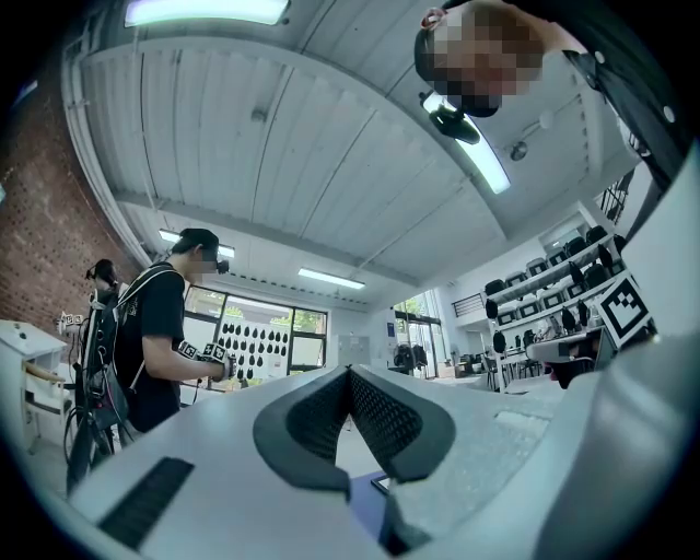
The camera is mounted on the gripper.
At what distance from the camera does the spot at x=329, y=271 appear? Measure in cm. 327.5 centimeters
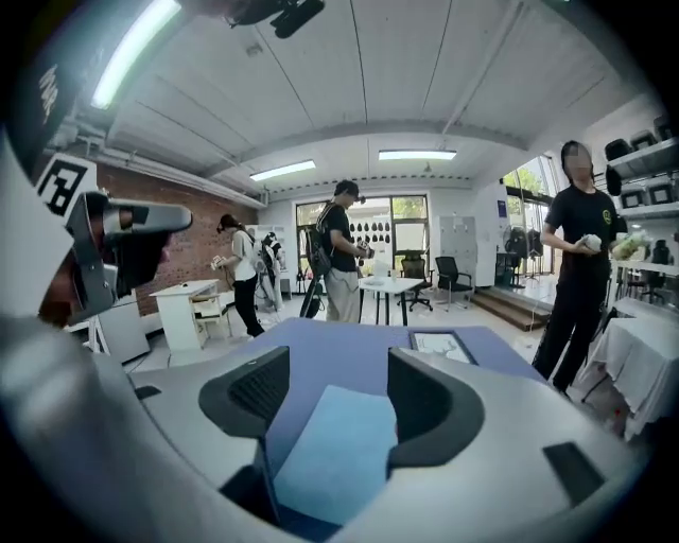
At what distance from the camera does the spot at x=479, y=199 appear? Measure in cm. 319.5 centimeters
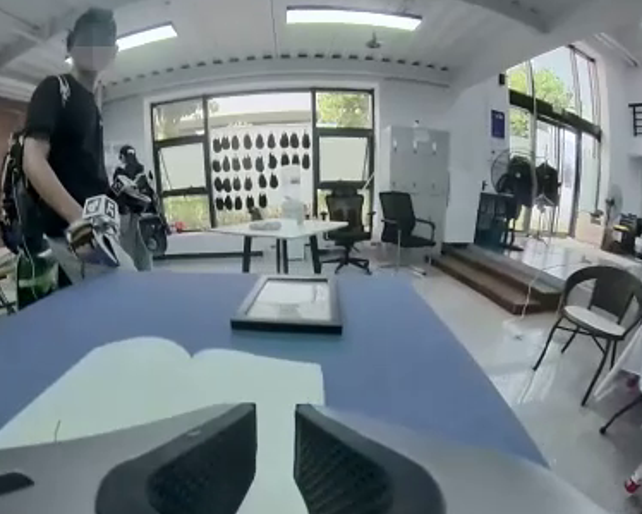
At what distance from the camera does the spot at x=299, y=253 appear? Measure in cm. 396.4 centimeters
